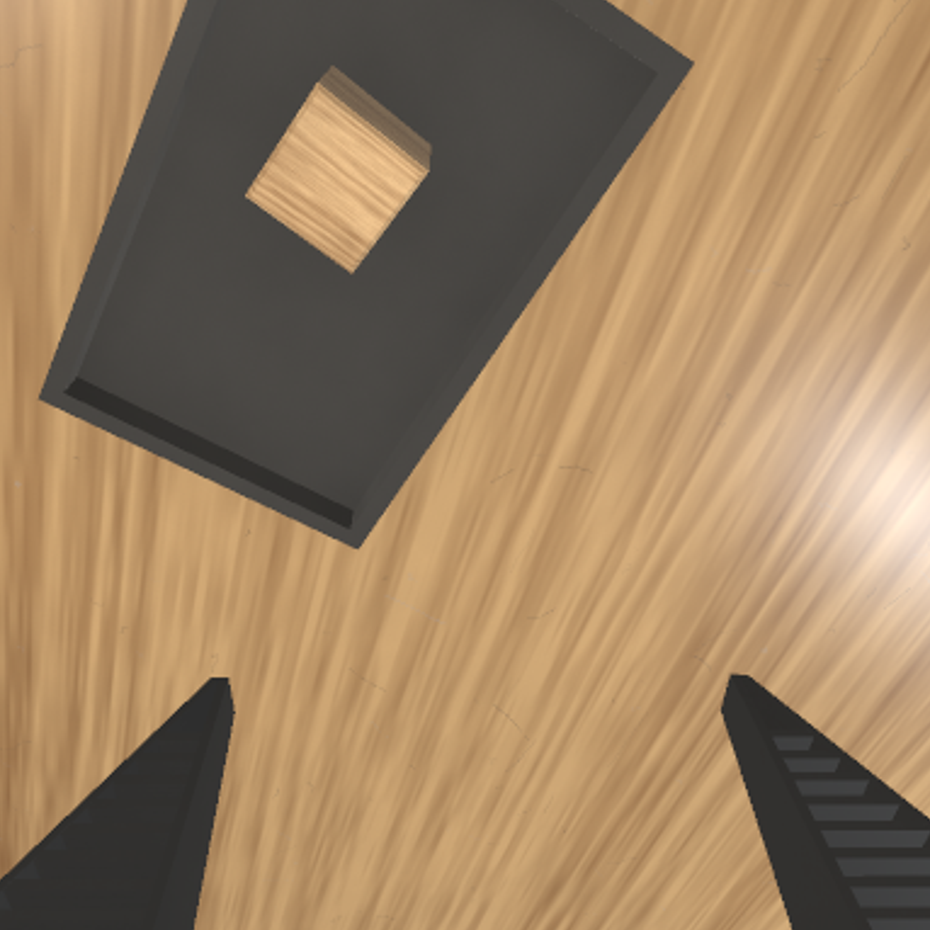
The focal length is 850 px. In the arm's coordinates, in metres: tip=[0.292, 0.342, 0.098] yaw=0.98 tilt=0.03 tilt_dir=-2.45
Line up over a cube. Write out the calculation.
Cube: at (341, 171)
Where the gripper would land: (464, 336)
Offset right in the picture ≈ -0.033 m
Offset up in the picture ≈ 0.061 m
Picture right, in the arm's axes = (cos(yaw), sin(yaw)) = (cos(0.98), sin(0.98)) = (0.557, 0.830)
Picture up, in the arm's axes = (-sin(yaw), cos(yaw)) = (-0.830, 0.557)
Move = offset right * picture right + offset up * picture up = -0.033 * (0.557, 0.830) + 0.061 * (-0.830, 0.557) = (-0.069, 0.007) m
Target = tip + move = (0.292, 0.342) + (-0.069, 0.007) = (0.223, 0.349) m
Length of the move = sqrt((-0.069)^2 + 0.007^2) = 0.069 m
Lined up before the move (within 0.02 m)? 0.069 >= 0.02, so no
